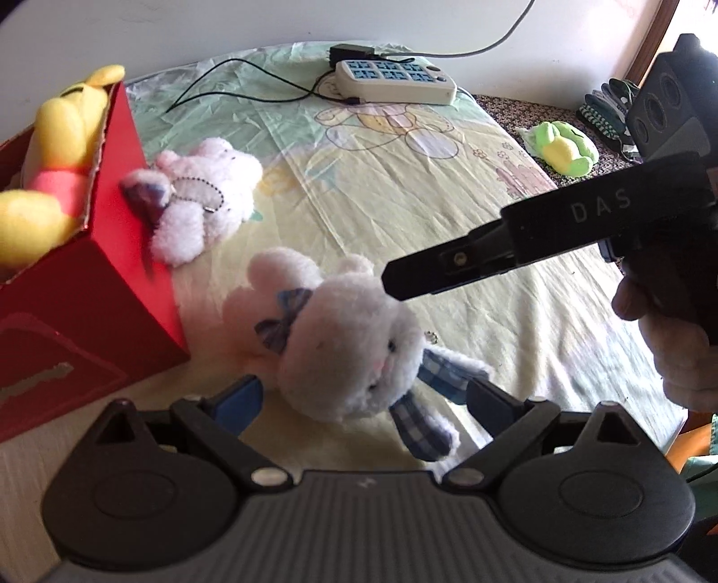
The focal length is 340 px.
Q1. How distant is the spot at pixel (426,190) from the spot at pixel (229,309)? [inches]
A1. ~8.5 in

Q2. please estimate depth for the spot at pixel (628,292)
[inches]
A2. ~4.5 in

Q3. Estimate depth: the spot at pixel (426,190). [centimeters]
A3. ~31.2 cm

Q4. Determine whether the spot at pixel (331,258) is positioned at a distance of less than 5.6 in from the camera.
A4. no

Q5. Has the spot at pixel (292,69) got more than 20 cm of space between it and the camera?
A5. yes

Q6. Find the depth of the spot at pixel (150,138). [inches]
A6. ~12.3 in

